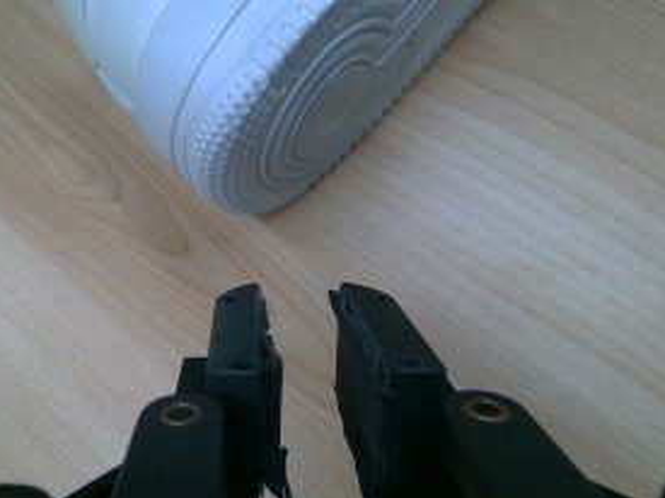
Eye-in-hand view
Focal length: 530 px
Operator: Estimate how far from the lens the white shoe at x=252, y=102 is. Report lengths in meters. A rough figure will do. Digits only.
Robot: 0.13
